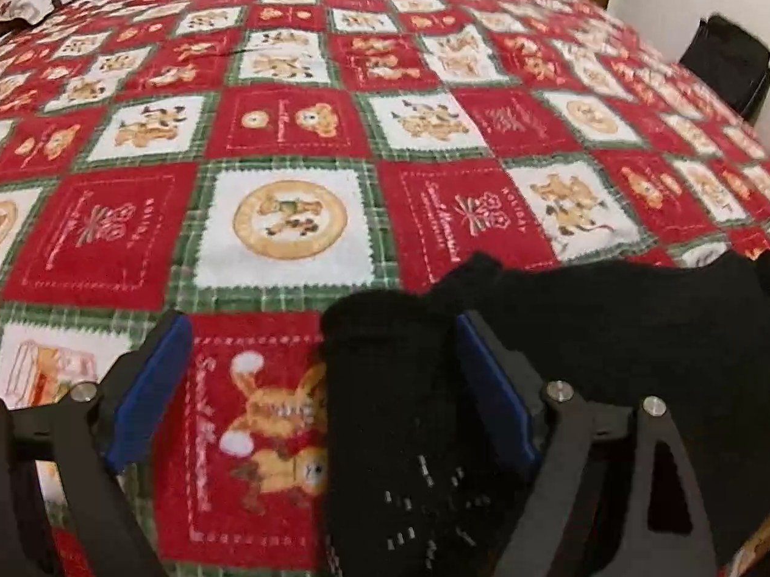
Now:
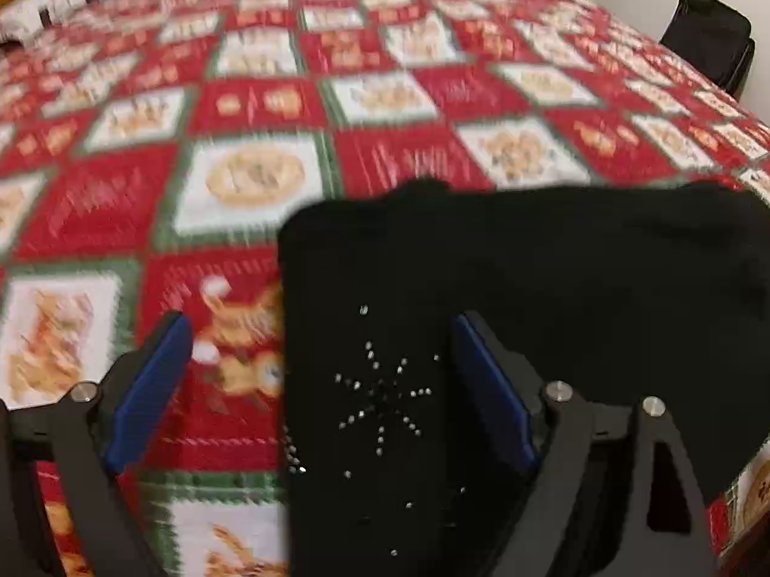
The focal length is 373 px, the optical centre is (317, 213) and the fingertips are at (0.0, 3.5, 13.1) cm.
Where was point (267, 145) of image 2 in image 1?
[302, 175]
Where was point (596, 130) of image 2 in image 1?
[643, 177]
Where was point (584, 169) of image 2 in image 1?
[634, 225]
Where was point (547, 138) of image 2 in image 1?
[598, 185]
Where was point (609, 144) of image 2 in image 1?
[656, 194]
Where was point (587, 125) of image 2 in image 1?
[634, 170]
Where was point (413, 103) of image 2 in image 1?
[459, 132]
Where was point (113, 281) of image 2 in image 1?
[120, 342]
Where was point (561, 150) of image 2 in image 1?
[612, 201]
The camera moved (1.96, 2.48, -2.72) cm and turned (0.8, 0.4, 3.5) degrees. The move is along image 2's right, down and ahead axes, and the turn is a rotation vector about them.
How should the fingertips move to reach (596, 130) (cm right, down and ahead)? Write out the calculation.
In image 1: (643, 177)
Lens distortion: too large to triangulate
Depth ≈ 22.4 cm
Right of the camera ≈ 21.6 cm
Down from the camera ≈ -6.4 cm
From the fingertips = (right, down, depth) − fingertips = (21.6, -6.4, 22.4) − (0.0, 3.5, 13.1) = (21.6, -9.9, 9.3) cm
Between the fingers? no
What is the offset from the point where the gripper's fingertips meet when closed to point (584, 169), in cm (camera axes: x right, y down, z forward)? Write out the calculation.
In image 1: (634, 225)
Lens distortion: too large to triangulate
Depth ≈ 19.5 cm
Right of the camera ≈ 17.3 cm
Down from the camera ≈ -2.9 cm
From the fingertips = (right, down, depth) − fingertips = (17.3, -2.9, 19.5) − (0.0, 3.5, 13.1) = (17.3, -6.4, 6.4) cm
Between the fingers? no
